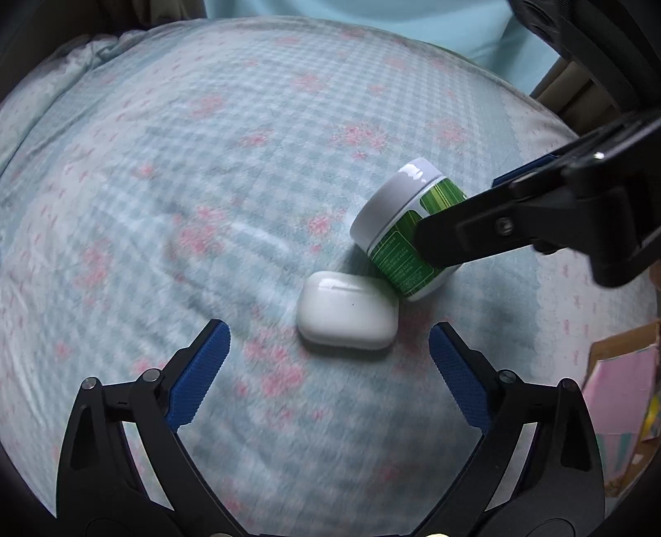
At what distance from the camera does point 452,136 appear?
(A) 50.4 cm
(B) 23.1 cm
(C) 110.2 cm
B
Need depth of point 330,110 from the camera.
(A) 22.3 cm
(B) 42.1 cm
A
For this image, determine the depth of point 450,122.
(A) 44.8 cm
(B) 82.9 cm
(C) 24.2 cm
C
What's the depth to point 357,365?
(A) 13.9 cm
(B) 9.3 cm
A
